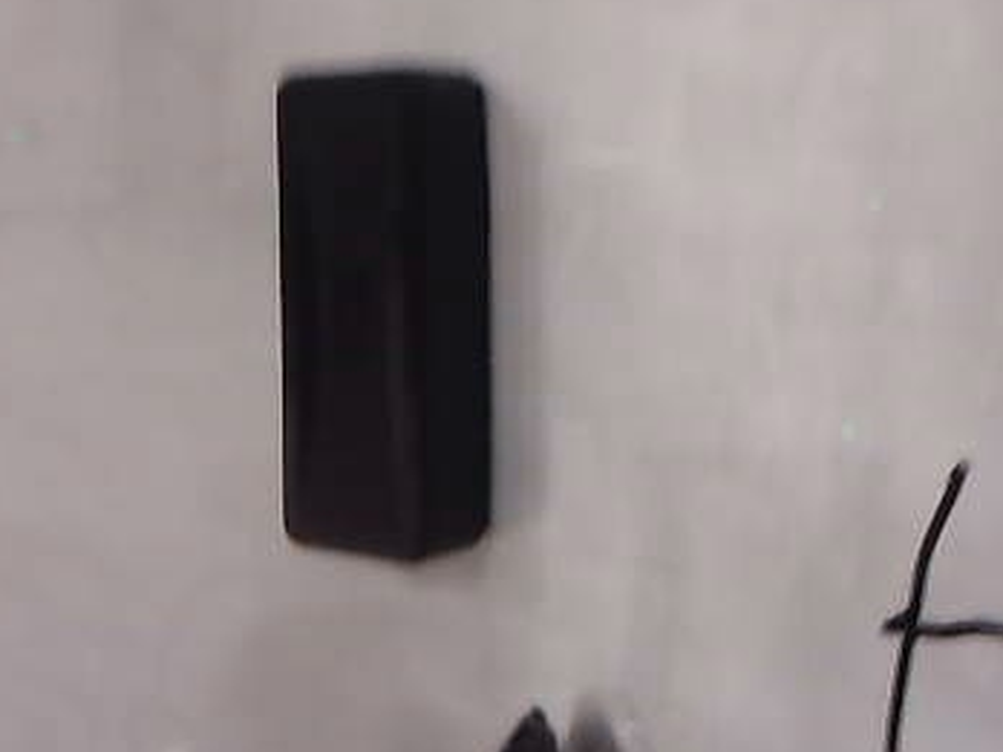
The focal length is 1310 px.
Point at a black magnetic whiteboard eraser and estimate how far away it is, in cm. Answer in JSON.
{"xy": [384, 174], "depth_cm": 31.9}
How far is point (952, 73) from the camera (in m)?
0.280
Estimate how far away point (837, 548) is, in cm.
30.3
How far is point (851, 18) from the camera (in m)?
0.290
